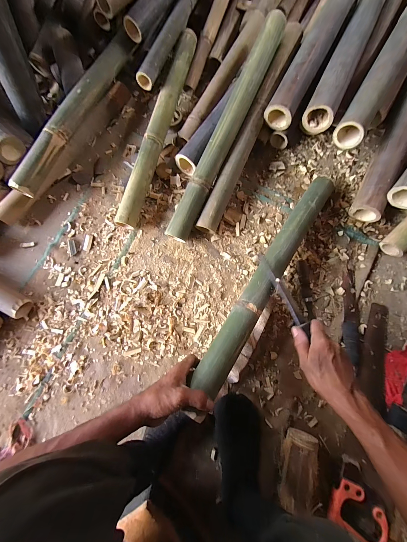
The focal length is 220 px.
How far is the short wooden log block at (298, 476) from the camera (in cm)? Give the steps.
Edge pixels: (302, 430), (295, 514)
Real size ≈ 17.9 cm
Apparent size = √((302 - 295)² + (514 - 430)²) = 84 px
Depth = focal length · real size / apparent size = 220 · 17.9 / 84 = 46.9 cm
